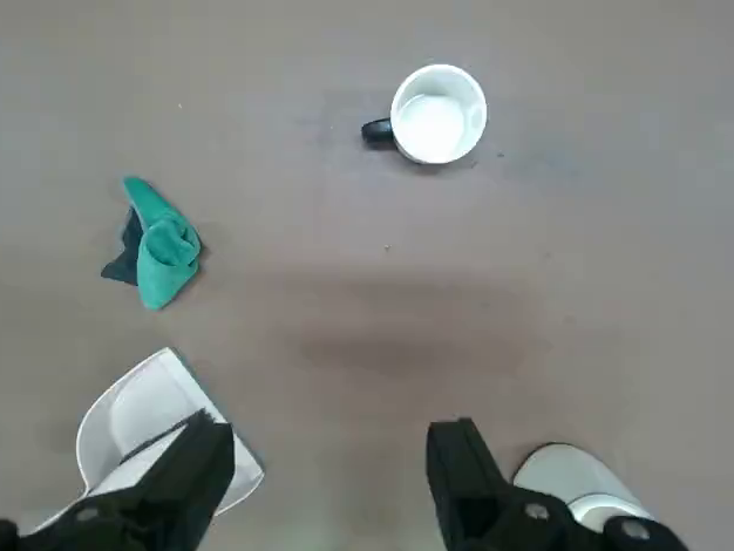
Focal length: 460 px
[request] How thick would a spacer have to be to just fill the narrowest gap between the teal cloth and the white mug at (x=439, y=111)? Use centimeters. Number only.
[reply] 23.1
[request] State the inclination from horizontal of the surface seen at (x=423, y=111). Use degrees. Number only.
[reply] 6
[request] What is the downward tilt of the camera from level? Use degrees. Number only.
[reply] 79
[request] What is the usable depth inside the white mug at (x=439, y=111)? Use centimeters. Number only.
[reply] 7.2
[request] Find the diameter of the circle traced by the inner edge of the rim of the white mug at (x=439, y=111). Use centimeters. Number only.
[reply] 8.8
